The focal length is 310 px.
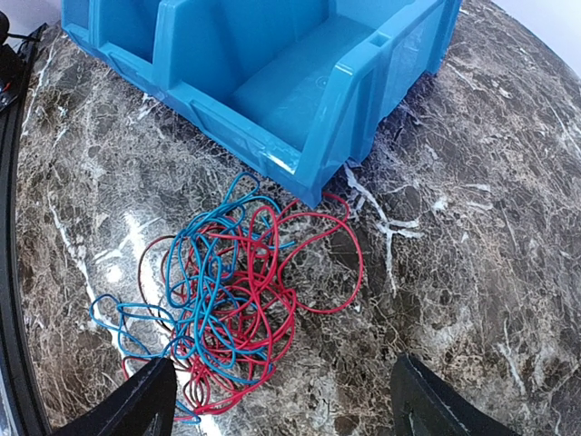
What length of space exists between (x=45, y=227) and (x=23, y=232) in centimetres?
4.1

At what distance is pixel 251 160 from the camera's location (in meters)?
0.209

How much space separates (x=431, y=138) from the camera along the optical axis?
23.4cm

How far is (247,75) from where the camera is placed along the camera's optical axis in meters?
0.271

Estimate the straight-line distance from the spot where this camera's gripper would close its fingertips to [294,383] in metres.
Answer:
0.103

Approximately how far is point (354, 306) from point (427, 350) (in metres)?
0.059

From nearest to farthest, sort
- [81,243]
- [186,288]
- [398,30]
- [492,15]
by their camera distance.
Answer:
[398,30] < [186,288] < [81,243] < [492,15]

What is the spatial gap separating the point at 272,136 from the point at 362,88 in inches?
2.41

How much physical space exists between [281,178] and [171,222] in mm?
100

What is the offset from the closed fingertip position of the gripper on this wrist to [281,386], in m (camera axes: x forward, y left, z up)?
(0.088, 0.000, -0.056)

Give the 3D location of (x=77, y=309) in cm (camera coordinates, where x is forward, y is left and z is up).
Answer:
(21.6, 17.2, -7.6)

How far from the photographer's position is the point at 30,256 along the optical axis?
9.53 inches

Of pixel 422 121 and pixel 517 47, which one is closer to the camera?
pixel 422 121

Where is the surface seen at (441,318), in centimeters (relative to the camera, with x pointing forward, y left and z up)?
(18.3, -10.7, -6.7)

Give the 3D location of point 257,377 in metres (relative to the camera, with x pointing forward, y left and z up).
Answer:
(0.185, 0.016, -0.103)

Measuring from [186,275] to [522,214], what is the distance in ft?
0.873

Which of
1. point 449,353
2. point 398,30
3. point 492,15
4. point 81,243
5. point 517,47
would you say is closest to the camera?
point 398,30

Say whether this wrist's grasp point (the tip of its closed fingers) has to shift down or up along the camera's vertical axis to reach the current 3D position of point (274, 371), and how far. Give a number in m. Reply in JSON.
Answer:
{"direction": "down", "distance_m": 0.046}

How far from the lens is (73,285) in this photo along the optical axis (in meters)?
0.224

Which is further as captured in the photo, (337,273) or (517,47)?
(517,47)

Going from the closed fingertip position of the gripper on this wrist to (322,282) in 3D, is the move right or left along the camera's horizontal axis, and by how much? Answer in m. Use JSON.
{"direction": "right", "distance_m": 0.027}

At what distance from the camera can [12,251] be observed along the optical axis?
24.8 cm

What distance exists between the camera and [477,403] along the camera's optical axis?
0.157 m

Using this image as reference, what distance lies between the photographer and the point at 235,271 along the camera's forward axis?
212 mm

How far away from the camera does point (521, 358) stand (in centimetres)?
16.2

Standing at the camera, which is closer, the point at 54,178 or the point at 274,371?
the point at 274,371

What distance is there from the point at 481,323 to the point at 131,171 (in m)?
0.310
